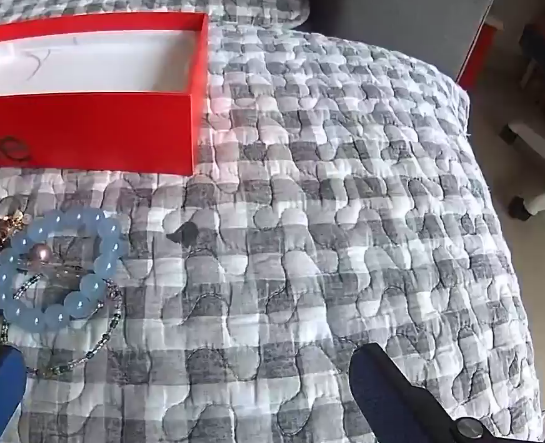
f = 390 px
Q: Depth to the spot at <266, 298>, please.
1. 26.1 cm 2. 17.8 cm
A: 2
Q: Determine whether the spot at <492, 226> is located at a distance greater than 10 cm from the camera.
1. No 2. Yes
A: 2
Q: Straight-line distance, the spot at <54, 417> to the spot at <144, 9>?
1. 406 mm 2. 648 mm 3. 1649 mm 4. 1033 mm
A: 1
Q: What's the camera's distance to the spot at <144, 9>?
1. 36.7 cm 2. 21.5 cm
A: 1
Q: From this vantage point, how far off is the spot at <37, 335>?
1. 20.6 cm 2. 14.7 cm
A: 2
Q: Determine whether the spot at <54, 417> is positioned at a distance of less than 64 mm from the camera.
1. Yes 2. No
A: 2
